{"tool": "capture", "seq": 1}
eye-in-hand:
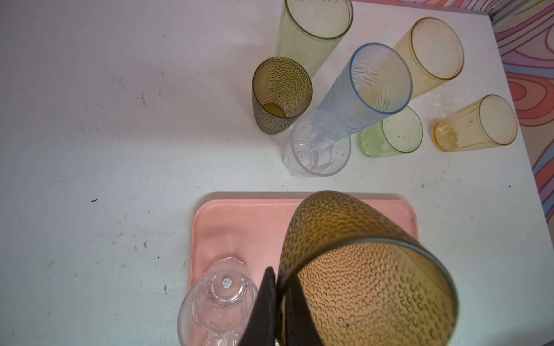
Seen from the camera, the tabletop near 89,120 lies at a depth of two hundred seventy-eight millimetres.
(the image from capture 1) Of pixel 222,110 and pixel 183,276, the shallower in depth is pixel 183,276.
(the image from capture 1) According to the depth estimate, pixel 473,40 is four hundred seventy-four millimetres from the camera.
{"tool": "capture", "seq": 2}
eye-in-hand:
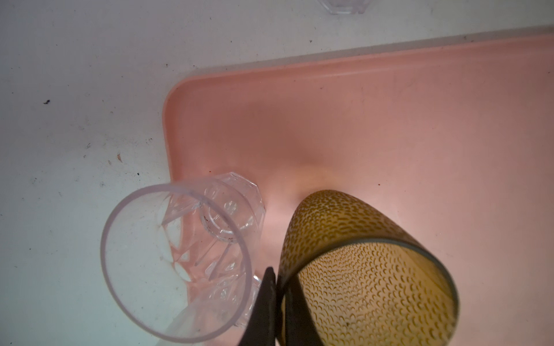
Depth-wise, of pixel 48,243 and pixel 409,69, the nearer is pixel 409,69.
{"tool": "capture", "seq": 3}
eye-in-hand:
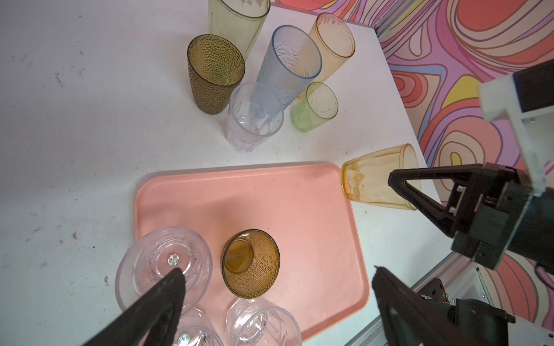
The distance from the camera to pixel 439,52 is five hundred eighty-one millimetres.
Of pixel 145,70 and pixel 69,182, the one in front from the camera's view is pixel 69,182.
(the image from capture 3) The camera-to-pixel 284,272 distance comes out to three hundred thirty millimetres.
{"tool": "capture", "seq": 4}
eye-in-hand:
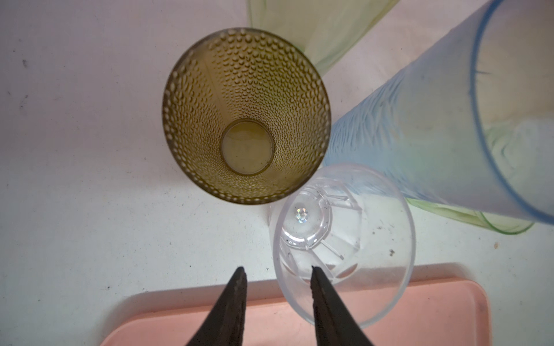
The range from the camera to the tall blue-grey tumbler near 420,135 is seventy-nine millimetres.
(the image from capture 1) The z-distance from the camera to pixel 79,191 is two hundred sixty-three millimetres.
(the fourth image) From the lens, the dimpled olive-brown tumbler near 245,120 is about one hundred seventy-six millimetres away.
